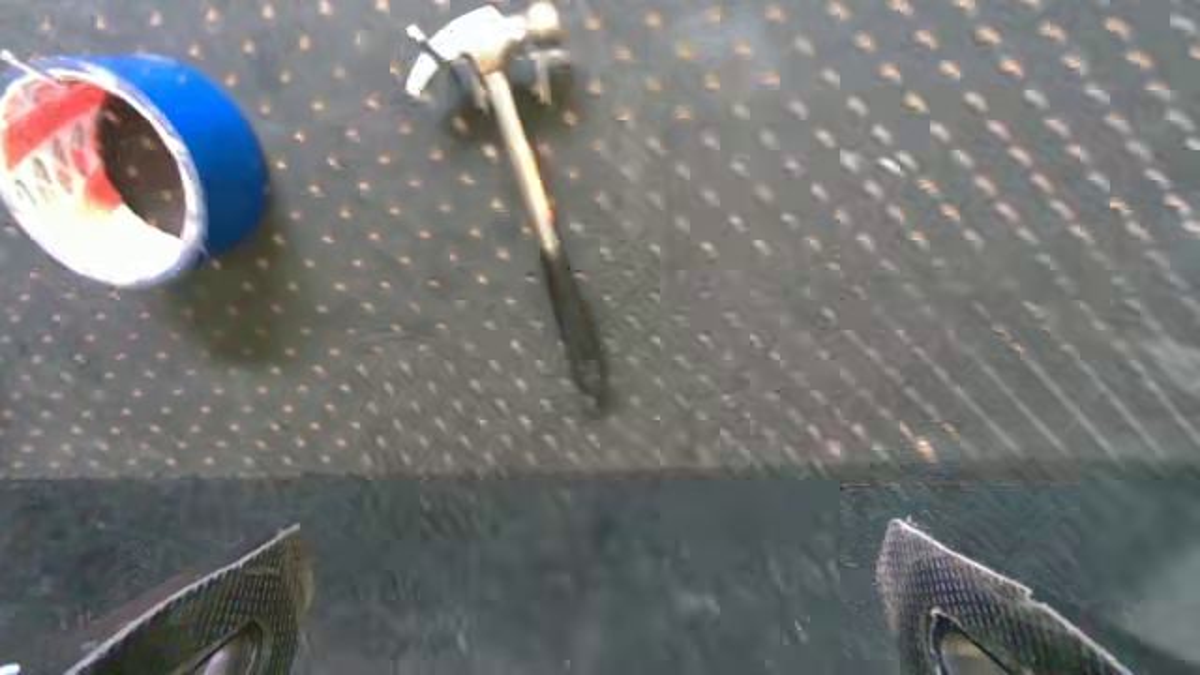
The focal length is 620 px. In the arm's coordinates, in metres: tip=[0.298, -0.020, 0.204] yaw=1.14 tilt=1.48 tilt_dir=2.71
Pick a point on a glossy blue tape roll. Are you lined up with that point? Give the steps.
Glossy blue tape roll: at (122, 169)
Going straight down, the gripper lands: below the picture
Error right in the picture ≈ -0.246 m
Error up in the picture ≈ 0.237 m
Picture right, in the arm's axes = (cos(yaw), sin(yaw)) = (cos(1.14), sin(1.14)) = (0.418, 0.909)
Picture up, in the arm's axes = (-sin(yaw), cos(yaw)) = (-0.909, 0.418)
Move = error right × picture right + error up × picture up = -0.246 × (0.418, 0.909) + 0.237 × (-0.909, 0.418) = (-0.318, -0.125) m
Goal = tip + move = (0.298, -0.020) + (-0.318, -0.125) = (-0.020, -0.145) m
Distance to move = √((-0.318)² + (-0.125)²) = 0.342 m
Lined up (within 0.02 m)? 0.342 ≥ 0.02, so no
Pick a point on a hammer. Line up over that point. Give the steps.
Hammer: at (535, 188)
Going straight down, the gripper lands: below the picture
Error right in the picture ≈ -0.033 m
Error up in the picture ≈ 0.208 m
Picture right, in the arm's axes = (cos(yaw), sin(yaw)) = (cos(1.14), sin(1.14)) = (0.418, 0.909)
Picture up, in the arm's axes = (-sin(yaw), cos(yaw)) = (-0.909, 0.418)
Move = error right × picture right + error up × picture up = -0.033 × (0.418, 0.909) + 0.208 × (-0.909, 0.418) = (-0.203, 0.057) m
Goal = tip + move = (0.298, -0.020) + (-0.203, 0.057) = (0.095, 0.037) m
Distance to move = √((-0.203)² + 0.057²) = 0.211 m
Already lined up (within 0.02 m)? 0.211 ≥ 0.02, so no
